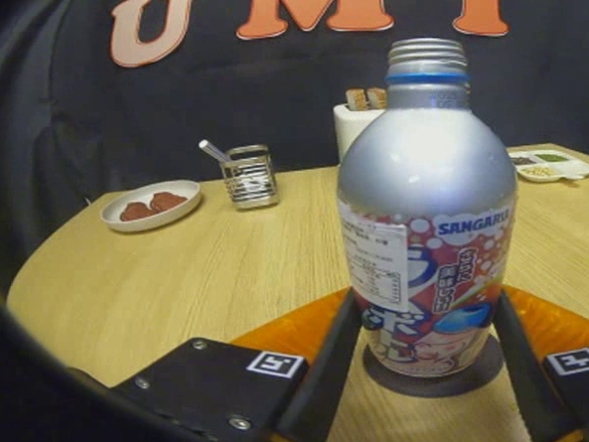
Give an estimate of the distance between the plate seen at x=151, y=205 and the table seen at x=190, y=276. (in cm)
About 27 cm, straight-line.
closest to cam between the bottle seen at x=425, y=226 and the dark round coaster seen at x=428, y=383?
The bottle.
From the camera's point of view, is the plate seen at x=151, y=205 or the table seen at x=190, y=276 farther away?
The more distant is the plate.
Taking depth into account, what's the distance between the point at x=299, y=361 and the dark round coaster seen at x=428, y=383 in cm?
It's about 12 cm.
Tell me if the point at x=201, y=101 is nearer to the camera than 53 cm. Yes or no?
no
